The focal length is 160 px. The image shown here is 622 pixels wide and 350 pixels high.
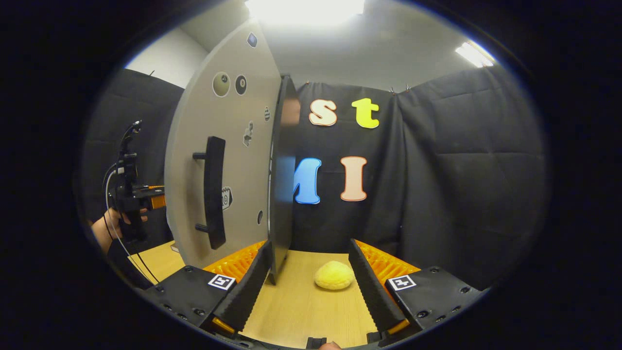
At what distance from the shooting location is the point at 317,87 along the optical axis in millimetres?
1073

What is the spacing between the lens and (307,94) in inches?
41.61

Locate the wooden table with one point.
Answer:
(301, 311)

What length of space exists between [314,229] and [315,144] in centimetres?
61.2

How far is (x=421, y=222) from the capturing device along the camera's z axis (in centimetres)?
65.4

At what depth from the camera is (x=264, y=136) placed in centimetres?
37.5

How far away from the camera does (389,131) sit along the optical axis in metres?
0.941

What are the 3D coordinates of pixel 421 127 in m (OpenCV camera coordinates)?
(0.673, -0.359, 0.734)

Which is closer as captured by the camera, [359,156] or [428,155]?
[428,155]

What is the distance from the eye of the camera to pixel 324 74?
1.136m

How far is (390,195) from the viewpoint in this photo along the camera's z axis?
0.861 meters

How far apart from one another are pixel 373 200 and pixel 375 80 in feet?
4.072

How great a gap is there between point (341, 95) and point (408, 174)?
2.742 feet

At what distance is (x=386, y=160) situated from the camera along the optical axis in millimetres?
909

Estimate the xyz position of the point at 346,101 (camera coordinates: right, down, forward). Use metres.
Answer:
(0.266, -0.665, 1.037)

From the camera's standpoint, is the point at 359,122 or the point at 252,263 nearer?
the point at 252,263

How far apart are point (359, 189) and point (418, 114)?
695 mm

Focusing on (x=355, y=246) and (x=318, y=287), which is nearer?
(x=355, y=246)
